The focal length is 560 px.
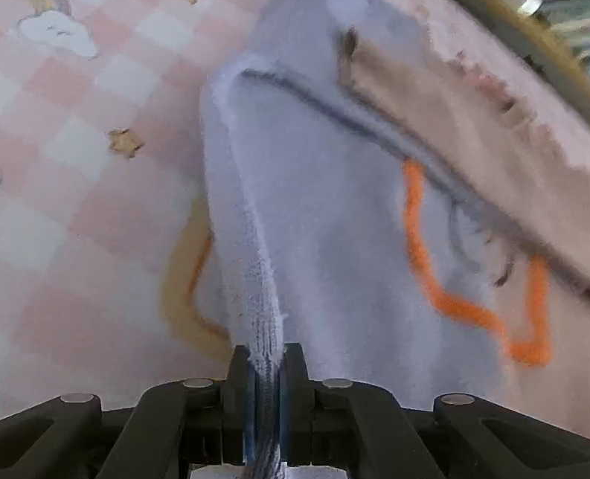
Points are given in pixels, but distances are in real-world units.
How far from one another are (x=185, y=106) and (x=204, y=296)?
10.2 cm

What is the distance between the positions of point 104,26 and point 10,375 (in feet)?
0.615

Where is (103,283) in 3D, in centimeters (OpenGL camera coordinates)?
(-7.1, -1.7, -19.7)

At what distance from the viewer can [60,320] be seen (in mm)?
180

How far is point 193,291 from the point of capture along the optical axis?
217 mm

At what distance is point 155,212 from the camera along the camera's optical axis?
22.5cm

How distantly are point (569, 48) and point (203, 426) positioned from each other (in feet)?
2.592

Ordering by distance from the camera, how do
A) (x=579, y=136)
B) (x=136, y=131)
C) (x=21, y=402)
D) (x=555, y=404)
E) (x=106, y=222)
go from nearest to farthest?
(x=21, y=402), (x=106, y=222), (x=136, y=131), (x=555, y=404), (x=579, y=136)

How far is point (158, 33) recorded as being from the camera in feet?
0.928

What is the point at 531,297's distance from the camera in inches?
13.43

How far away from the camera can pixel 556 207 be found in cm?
41.0

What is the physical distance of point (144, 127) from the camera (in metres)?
0.245

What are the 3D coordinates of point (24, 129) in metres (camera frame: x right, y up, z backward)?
(-0.112, 0.045, -0.208)

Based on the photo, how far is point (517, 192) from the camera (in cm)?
38.1

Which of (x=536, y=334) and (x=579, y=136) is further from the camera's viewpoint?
(x=579, y=136)

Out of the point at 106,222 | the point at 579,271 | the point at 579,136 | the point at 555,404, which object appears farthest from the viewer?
the point at 579,136

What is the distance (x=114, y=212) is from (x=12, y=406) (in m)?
0.089

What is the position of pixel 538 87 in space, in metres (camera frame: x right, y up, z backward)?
(0.300, 0.184, -0.618)

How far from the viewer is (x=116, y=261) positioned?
205mm

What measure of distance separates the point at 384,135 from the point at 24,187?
0.661ft

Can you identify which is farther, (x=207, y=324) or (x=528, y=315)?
(x=528, y=315)

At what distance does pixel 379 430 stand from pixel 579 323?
1.113 feet

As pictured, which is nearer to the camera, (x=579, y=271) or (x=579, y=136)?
(x=579, y=271)
